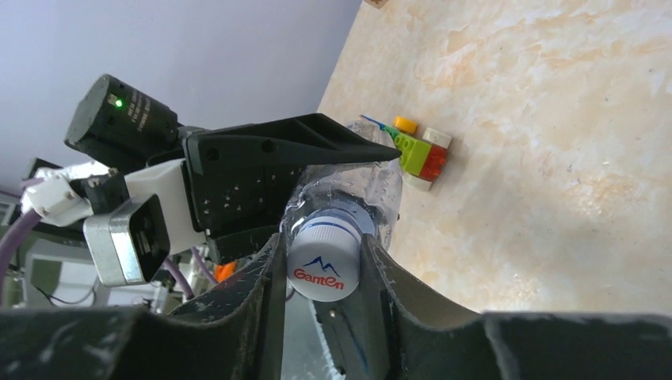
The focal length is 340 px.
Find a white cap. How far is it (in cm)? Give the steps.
Location: (322, 256)
Edges: (321, 301), (325, 216)
Size in the image = √((325 − 321)² + (301 − 216)²) = 85 px
True size ≈ 3.5 cm
Depth = focal length × true size / size in the image = 340 × 3.5 / 85 = 14.0 cm
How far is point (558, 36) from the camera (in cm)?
26.7
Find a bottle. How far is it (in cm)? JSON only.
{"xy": [344, 202], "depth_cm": 16.3}
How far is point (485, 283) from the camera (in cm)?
27.5
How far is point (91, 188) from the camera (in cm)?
17.0
